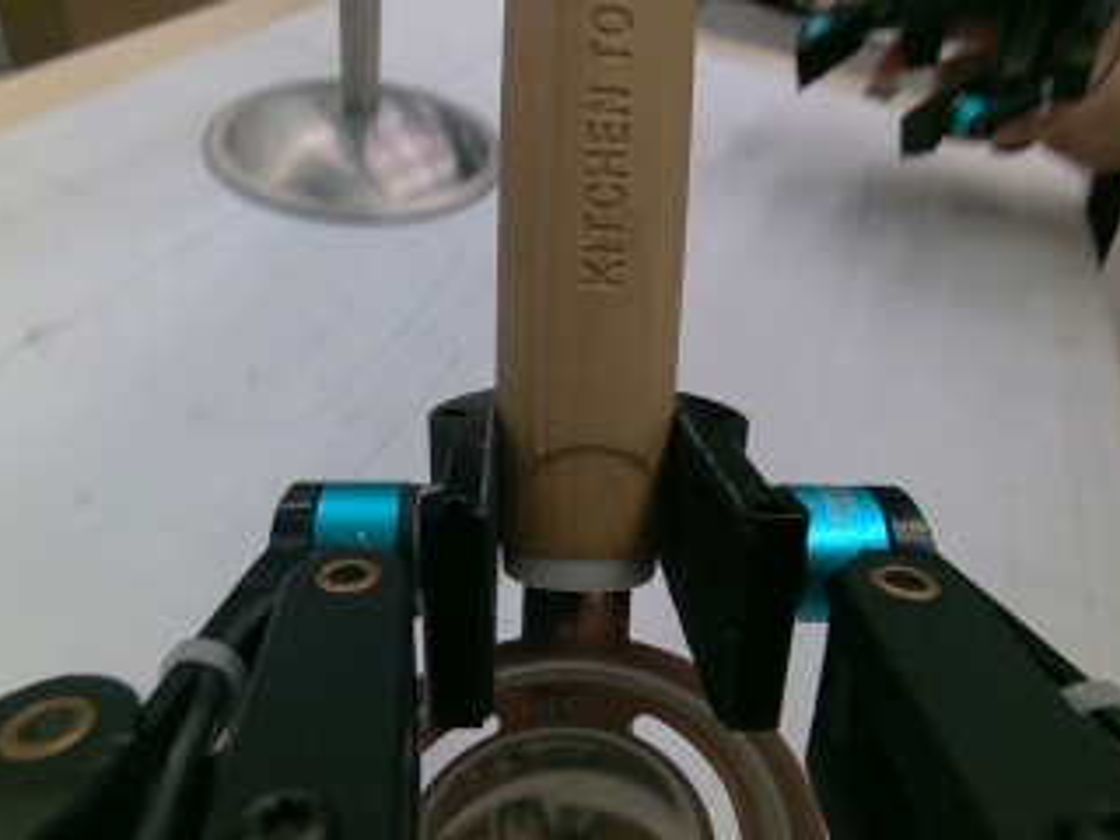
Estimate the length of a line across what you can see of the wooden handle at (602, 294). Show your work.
Actual size: about 2.2 cm
Edges: (500, 292), (682, 297)
Size in pixels = sqrt((682 - 500)^2 + (297 - 292)^2) = 182 px
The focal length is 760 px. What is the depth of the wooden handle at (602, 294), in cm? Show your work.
Depth = focal length * actual size / size in pixels = 760 * 2.2 / 182 = 9.2 cm
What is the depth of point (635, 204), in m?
0.090
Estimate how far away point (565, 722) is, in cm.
9.0
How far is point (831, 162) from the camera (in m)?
0.446
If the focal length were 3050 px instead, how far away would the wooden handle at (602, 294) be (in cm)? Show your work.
Depth = focal length * actual size / size in pixels = 3050 * 2.2 / 182 = 36.9 cm
